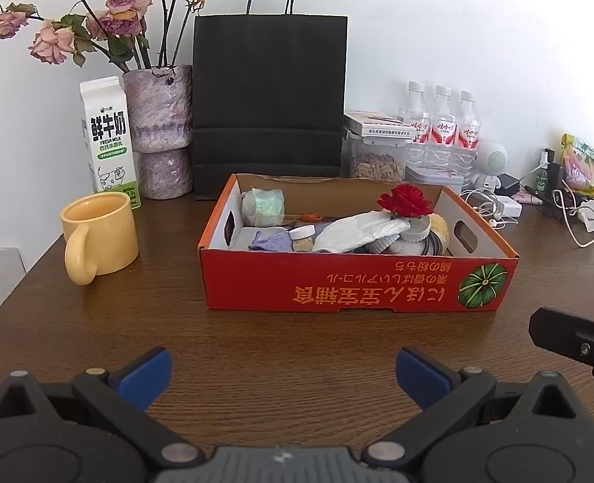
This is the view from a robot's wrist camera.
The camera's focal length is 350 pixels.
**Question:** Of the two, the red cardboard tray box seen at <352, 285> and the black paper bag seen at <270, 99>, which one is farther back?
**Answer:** the black paper bag

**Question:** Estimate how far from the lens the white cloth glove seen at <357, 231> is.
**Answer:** about 38.0cm

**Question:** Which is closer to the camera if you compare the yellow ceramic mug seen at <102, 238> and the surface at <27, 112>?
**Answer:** the yellow ceramic mug seen at <102, 238>

